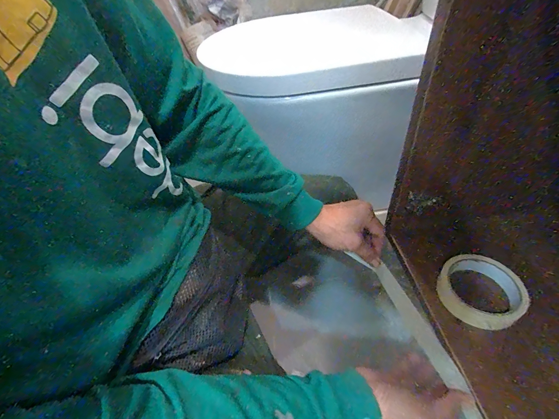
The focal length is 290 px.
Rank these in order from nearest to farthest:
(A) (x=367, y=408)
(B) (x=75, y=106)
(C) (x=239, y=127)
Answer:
1. (B) (x=75, y=106)
2. (A) (x=367, y=408)
3. (C) (x=239, y=127)

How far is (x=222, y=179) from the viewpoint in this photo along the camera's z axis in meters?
0.390

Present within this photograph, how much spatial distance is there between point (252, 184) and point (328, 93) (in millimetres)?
237

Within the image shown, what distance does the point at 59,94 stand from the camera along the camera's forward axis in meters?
0.216

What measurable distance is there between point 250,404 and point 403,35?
0.741m

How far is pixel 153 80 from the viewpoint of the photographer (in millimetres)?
295

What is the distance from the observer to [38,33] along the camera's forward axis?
0.640 ft

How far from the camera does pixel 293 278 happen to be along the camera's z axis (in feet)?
2.235

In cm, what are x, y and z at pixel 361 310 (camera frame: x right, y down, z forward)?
(18.1, 22.3, 63.2)

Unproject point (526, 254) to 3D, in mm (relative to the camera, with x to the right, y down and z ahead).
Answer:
(307, 56, 356)

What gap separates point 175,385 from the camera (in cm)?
26.6

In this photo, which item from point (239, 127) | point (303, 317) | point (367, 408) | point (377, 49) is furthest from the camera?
point (377, 49)

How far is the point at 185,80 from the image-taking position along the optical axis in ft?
1.027

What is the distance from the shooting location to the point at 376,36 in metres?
0.685

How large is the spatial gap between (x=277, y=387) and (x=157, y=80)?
1.138 ft

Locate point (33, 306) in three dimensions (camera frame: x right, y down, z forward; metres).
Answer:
(-0.188, 0.074, 0.219)

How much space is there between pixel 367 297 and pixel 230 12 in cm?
103.5

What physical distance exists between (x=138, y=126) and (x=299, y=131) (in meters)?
0.348

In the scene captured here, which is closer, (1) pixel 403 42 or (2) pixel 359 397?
(2) pixel 359 397

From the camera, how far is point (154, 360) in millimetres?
304

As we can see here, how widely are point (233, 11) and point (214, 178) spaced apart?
90.0 cm

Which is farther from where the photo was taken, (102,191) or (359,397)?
(359,397)

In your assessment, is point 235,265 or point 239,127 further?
point 235,265
